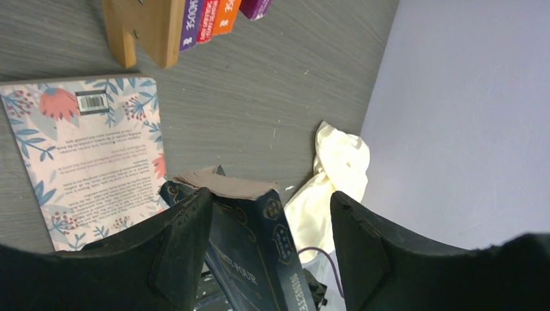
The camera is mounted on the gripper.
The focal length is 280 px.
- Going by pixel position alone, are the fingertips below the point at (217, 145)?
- yes
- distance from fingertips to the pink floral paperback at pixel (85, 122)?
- 231 mm
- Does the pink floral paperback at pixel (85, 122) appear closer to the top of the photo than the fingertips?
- yes
